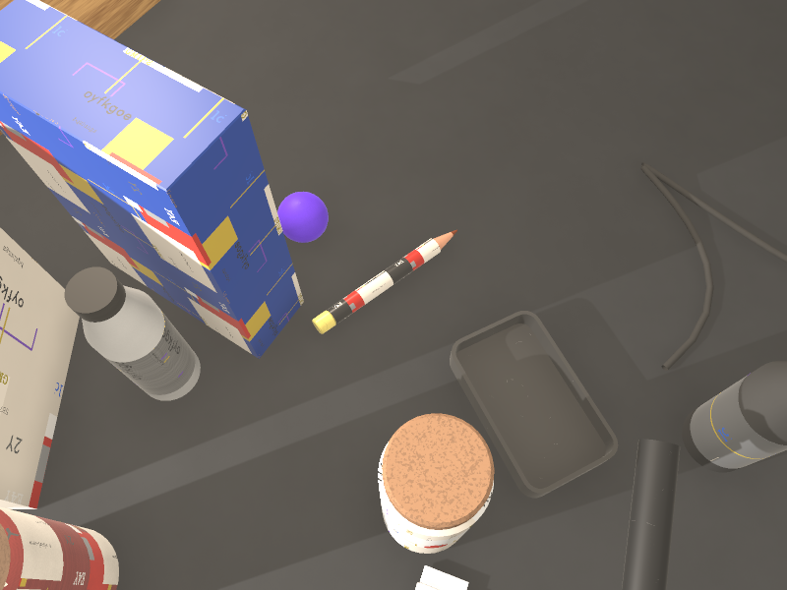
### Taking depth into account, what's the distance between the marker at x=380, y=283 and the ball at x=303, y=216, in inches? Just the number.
3.2

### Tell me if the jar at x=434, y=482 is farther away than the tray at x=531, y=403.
No.

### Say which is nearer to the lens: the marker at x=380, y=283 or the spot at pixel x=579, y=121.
marker at x=380, y=283

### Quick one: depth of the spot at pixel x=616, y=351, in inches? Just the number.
19.8

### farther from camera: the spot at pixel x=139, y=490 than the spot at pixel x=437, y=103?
No.

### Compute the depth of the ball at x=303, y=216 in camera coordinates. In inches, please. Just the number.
20.2

